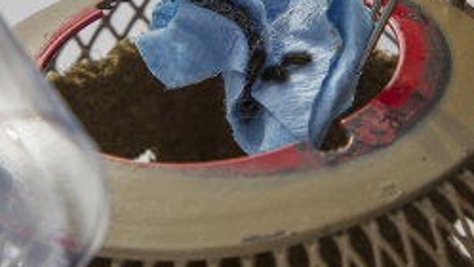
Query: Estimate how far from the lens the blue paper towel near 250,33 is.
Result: ~46.0 cm
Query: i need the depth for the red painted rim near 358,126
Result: ~41.7 cm
